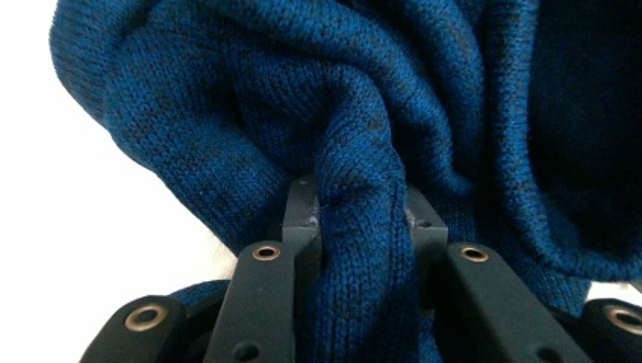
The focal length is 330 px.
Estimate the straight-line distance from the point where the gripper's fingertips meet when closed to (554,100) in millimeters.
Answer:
88

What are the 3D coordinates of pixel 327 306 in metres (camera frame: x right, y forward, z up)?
(0.001, 0.068, -0.026)

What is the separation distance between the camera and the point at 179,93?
0.286 ft

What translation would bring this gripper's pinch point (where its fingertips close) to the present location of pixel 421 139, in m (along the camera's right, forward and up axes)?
(0.019, -0.020, 0.019)

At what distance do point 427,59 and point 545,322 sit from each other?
6.5cm

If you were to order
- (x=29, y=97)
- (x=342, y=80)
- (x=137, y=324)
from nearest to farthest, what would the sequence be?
(x=137, y=324), (x=342, y=80), (x=29, y=97)

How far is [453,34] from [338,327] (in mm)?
74

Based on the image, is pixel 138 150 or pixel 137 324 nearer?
pixel 137 324

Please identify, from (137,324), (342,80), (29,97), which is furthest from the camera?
(29,97)

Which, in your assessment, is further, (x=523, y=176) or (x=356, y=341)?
(x=523, y=176)

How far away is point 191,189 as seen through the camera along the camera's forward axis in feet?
0.294

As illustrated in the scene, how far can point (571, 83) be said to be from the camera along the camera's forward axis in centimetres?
11.7

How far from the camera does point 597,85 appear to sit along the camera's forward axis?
0.353 ft

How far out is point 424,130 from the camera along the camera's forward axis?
0.302 feet

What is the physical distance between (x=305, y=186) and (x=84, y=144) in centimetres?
8.7

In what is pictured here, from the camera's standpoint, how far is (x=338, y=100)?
86 millimetres

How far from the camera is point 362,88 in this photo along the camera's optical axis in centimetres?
8.3

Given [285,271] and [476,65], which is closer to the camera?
[285,271]

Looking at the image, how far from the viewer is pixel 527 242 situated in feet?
0.311

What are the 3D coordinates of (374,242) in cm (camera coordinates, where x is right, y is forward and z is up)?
(1.2, 7.1, -1.3)

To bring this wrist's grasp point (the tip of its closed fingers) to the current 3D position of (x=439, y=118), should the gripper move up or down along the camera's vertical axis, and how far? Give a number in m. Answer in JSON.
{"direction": "up", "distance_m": 0.025}

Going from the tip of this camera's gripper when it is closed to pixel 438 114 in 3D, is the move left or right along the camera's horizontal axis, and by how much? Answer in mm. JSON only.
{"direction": "right", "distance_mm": 23}

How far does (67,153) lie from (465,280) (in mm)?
135

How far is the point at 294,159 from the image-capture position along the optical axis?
0.329ft

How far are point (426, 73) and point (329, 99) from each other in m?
0.028

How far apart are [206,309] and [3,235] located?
0.093m

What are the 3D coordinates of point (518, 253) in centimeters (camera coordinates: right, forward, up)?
(6.2, 10.2, -2.2)
